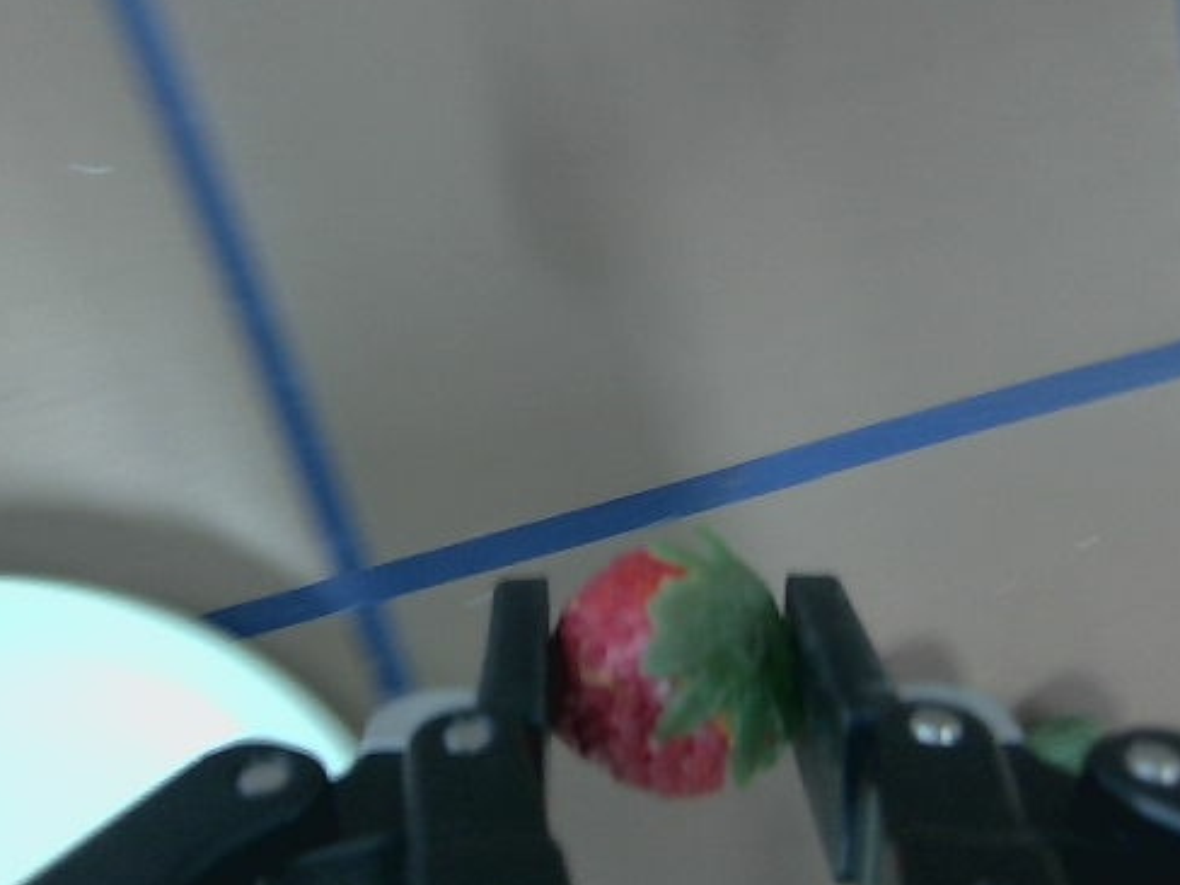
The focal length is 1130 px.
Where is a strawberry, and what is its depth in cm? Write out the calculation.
Position in the image: (675, 687)
Endpoints: (675, 550), (675, 794)
Apparent size = 794 − 550 = 244 px
Real size ≈ 3.0 cm
Distance from the camera = focal length × real size / apparent size = 1130 × 3.0 / 244 = 13.9 cm
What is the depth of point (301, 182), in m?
0.259
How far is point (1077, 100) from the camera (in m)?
0.272
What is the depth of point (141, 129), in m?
0.252
